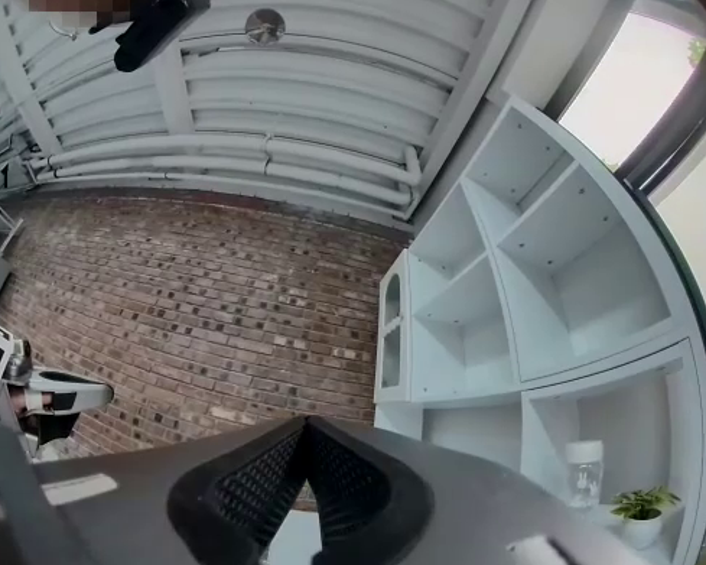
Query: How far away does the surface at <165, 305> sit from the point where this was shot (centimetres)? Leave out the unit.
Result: 90.9
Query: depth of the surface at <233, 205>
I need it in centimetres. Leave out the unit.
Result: 139.3
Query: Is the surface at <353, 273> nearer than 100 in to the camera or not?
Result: yes
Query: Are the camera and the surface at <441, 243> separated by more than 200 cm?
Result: no
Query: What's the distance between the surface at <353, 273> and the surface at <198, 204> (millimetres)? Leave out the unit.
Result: 1232
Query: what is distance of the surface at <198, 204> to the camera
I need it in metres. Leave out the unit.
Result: 1.318
